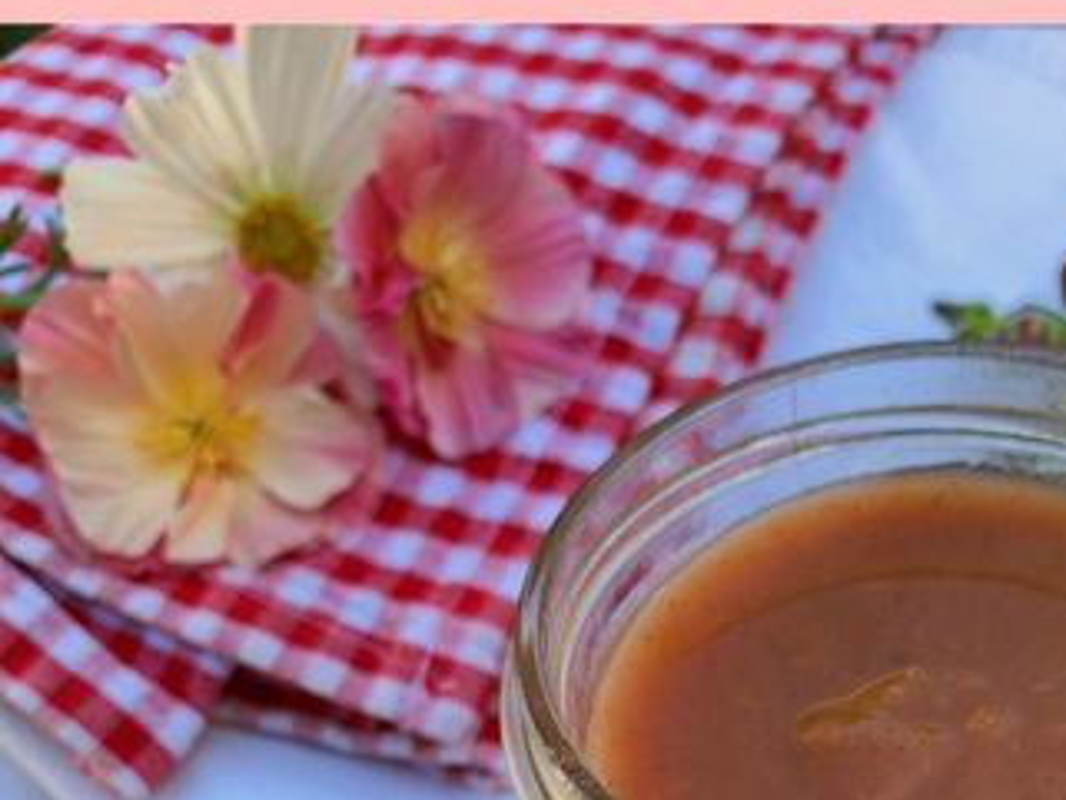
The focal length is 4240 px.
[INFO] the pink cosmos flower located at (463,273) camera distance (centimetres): 53.1
